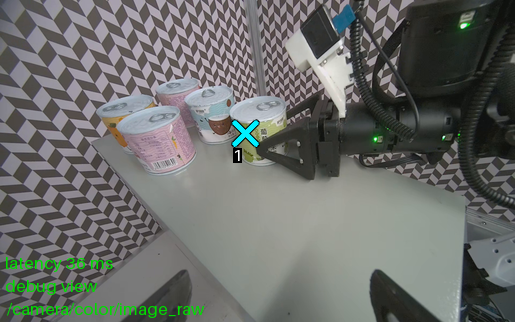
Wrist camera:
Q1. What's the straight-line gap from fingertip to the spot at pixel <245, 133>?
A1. around 0.17 m

